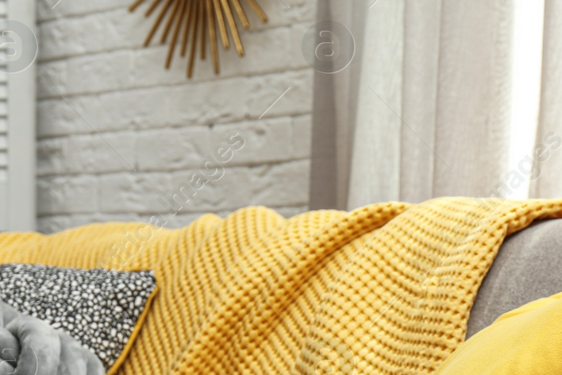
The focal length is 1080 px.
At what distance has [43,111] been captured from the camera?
279 cm

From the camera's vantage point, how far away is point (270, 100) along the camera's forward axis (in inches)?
91.1

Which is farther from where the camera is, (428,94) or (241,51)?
(241,51)

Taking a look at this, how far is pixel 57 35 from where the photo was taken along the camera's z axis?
2744 millimetres

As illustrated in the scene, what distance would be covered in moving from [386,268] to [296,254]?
13 centimetres

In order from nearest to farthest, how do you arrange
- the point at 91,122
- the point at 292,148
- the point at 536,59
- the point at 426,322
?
the point at 426,322
the point at 536,59
the point at 292,148
the point at 91,122

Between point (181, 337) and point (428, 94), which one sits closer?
point (181, 337)

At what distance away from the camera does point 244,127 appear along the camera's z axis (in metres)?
2.37

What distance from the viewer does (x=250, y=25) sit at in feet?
7.71

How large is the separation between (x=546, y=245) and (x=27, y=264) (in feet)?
2.44

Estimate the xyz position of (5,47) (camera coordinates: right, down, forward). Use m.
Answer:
(-0.68, -0.35, 2.65)

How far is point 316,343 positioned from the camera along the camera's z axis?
1218mm

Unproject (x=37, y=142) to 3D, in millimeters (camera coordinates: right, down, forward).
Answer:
(-636, -118, 2798)

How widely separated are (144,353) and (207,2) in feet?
3.76

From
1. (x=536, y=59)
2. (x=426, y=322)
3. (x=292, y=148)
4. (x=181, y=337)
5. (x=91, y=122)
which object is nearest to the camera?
(x=426, y=322)

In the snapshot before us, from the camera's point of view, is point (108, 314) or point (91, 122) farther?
point (91, 122)

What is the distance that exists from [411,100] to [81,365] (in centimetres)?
78

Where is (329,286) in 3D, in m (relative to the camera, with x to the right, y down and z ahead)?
(0.06, 0.12, 1.28)

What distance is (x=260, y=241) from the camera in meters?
1.40

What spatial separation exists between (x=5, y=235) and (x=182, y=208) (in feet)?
2.25

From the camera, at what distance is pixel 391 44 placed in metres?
1.92

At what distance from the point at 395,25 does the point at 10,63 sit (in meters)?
1.12

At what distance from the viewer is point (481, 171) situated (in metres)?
1.69
